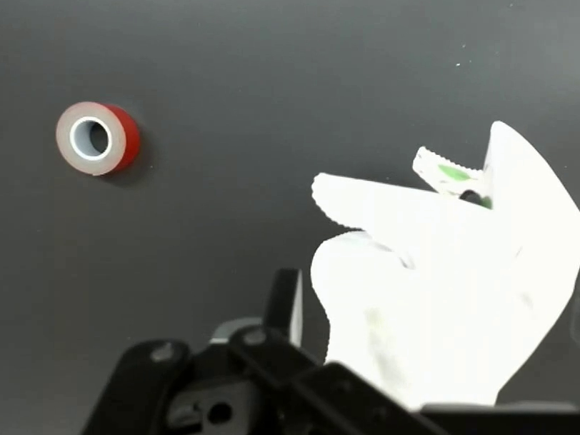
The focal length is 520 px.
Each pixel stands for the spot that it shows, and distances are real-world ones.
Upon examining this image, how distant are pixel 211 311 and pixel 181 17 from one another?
0.23 metres

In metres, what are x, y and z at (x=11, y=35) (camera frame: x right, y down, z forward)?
(-0.207, -0.136, 0.420)

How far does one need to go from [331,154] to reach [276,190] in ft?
0.17

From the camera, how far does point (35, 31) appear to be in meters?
0.42

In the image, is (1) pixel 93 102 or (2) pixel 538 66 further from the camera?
(1) pixel 93 102

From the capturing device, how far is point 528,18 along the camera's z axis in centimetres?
35.7

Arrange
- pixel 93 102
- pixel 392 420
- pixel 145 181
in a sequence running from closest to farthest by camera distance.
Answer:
pixel 392 420
pixel 93 102
pixel 145 181

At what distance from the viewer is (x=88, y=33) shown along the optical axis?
0.41 m

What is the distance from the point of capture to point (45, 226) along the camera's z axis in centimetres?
44.8

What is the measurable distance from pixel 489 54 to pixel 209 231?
250 millimetres

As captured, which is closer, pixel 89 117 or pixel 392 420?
pixel 392 420

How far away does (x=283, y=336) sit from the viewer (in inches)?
4.97

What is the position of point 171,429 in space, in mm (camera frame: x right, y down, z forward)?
(-23, 42, 104)

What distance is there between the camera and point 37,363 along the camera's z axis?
0.48 m

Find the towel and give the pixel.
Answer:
(461,314)

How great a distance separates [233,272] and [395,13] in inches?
9.16

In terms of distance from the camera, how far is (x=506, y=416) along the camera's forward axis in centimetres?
9.0

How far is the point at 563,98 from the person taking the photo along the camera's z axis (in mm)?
364
